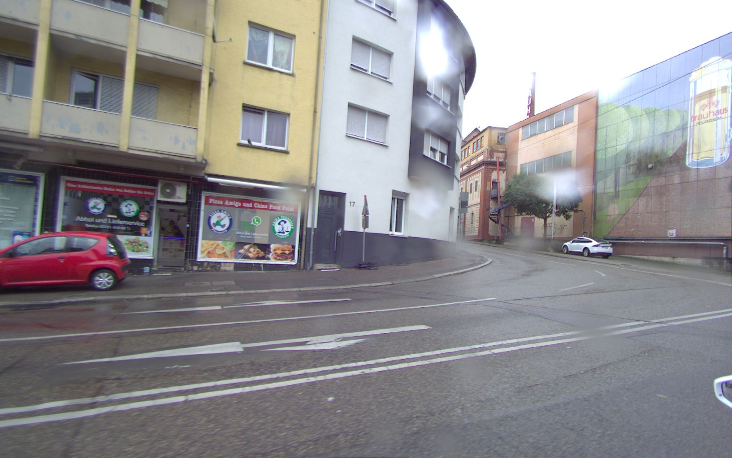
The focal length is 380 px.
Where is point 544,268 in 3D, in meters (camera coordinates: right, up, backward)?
(7.83, -1.56, -16.70)

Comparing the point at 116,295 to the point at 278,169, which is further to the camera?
the point at 278,169

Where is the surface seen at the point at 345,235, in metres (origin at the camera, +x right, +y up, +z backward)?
(-0.99, -0.15, -15.93)

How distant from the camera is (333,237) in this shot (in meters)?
16.0

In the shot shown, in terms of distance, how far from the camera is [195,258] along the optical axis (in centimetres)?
1345

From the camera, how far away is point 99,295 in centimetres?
892

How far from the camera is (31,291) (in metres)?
9.04

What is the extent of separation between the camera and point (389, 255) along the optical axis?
17.3 meters

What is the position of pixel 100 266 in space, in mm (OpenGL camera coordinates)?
(-6895, -862, -9644)

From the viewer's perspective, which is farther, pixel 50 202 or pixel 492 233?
pixel 492 233

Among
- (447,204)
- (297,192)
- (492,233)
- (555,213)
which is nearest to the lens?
(297,192)

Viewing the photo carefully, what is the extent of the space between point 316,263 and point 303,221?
5.68 feet

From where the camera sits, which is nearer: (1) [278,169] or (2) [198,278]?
(2) [198,278]

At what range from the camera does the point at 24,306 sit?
8.08 metres

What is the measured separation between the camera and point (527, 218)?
50.4 m

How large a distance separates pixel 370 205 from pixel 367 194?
0.48 meters

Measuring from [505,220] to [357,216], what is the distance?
144 ft

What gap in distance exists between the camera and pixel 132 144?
443 inches

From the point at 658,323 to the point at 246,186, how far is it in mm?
12698

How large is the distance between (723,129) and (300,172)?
115 ft

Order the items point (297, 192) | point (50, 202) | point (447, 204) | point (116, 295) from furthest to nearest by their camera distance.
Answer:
point (447, 204) > point (297, 192) > point (50, 202) > point (116, 295)

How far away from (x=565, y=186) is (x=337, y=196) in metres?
31.9

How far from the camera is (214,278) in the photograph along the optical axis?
39.1 feet
